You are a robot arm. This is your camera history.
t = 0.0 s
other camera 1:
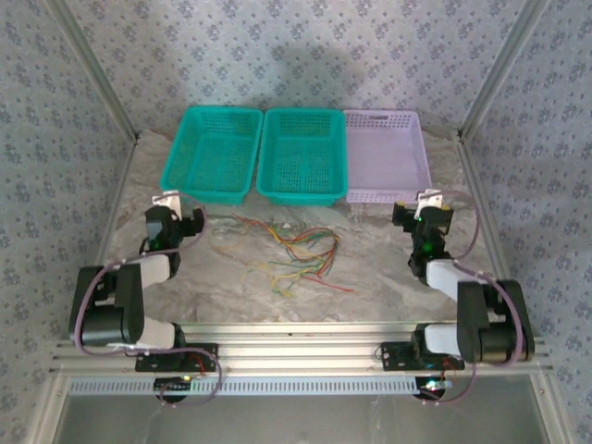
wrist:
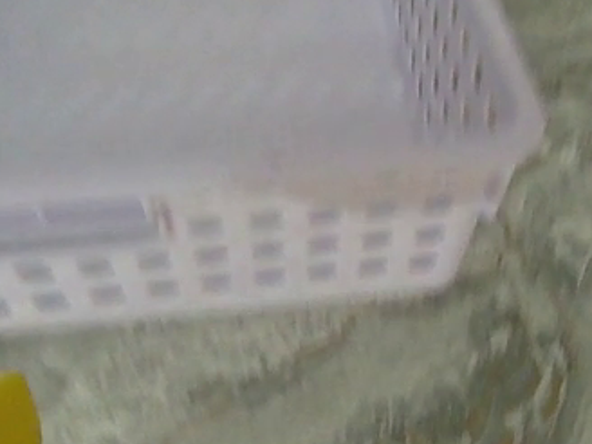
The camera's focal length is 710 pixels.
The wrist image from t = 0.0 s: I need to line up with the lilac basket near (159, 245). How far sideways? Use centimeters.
5.5 cm left
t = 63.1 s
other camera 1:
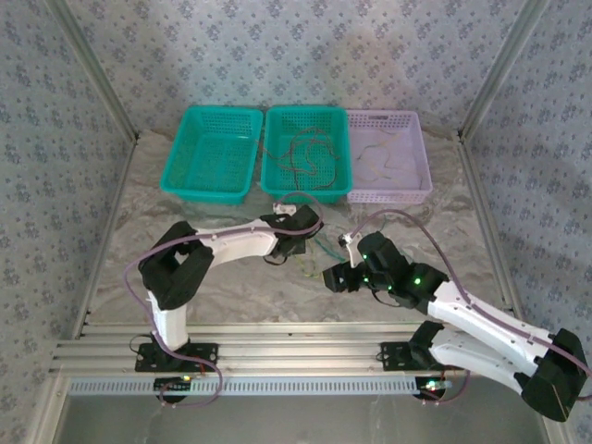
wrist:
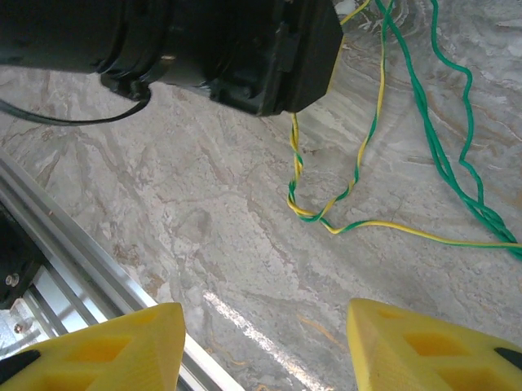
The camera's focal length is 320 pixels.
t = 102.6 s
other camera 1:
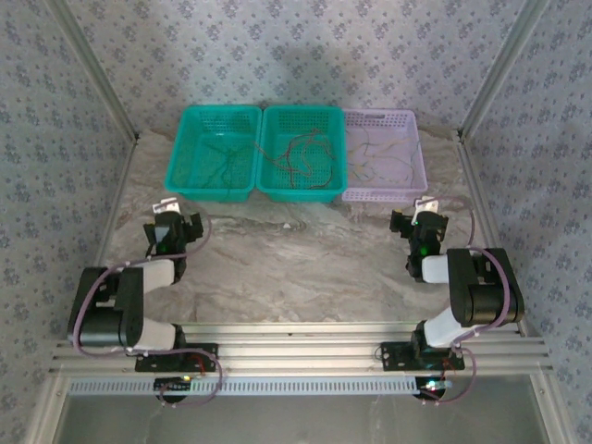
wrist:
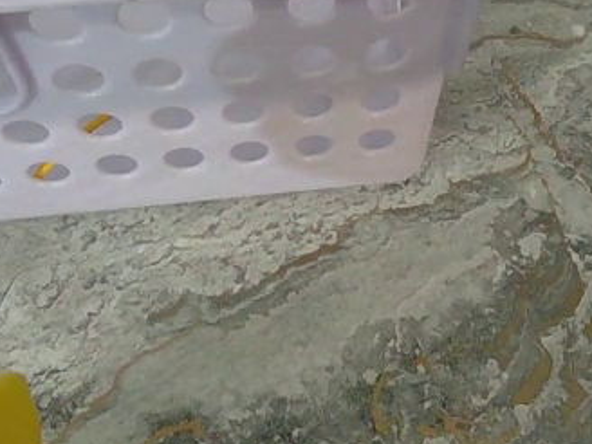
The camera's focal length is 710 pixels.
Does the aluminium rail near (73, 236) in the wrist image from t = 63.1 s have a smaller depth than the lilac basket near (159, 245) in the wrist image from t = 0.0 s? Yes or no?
no
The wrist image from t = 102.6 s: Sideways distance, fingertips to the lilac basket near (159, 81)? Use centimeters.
4.2 cm left
